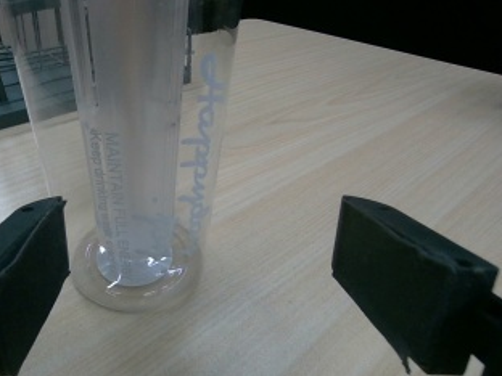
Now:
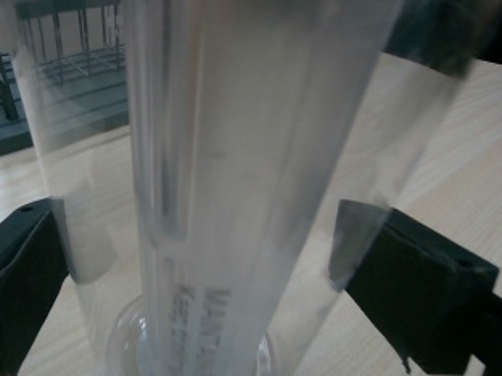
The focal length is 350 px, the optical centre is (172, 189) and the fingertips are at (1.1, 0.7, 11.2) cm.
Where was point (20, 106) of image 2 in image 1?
[8, 91]
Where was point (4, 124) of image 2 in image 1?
out of view
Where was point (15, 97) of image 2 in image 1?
[5, 83]
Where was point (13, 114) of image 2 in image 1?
[3, 97]
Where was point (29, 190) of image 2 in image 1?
[17, 155]
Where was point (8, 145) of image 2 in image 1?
out of view
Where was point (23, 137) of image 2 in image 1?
[11, 116]
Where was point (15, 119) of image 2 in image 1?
[4, 101]
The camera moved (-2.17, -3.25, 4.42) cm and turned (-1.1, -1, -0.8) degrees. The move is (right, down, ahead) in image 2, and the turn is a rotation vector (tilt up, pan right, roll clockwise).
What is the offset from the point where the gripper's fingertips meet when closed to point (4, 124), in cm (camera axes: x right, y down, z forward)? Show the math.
In image 1: out of view, so can't triangulate
Estimated depth ≈ 25.3 cm
Right of the camera ≈ -12.3 cm
Down from the camera ≈ -4.7 cm
Offset = (right, down, depth) - fingertips = (-12.3, -4.7, 25.3) - (1.1, 0.7, 11.2) = (-13.4, -5.4, 14.1) cm
Between the fingers? no
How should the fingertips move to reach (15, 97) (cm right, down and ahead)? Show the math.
In image 1: (5, 83)
Lens distortion: small
Without the rotation = (5, 83) rotated by (1.1, 1, 0.8) degrees = (13, 74)
Disparity in y = 74 - 97 = -23 px
Pixels from centre = 74 - 189 = -115 px
Depth = (focal length · move down - pixels from centre · move ahead) / disparity = (350 · (-3.25) - (-115) · 4.42) / (-23) = (-1137.5 - (-508.3)) / (-23) = -629.2 / (-23) = 27.4 cm
Right of the camera = (x - centre x) · depth / focal length = (15 - 172) · 27.4 / 350 = -12.3 cm
Down from the camera = (y - centre y) · depth / focal length = (97 - 189) · 27.4 / 350 = -7.2 cm
Offset = (right, down, depth) - fingertips = (-12.3, -7.2, 27.4) - (1.1, 0.7, 11.2) = (-13.4, -7.9, 16.2) cm
Between the fingers? no
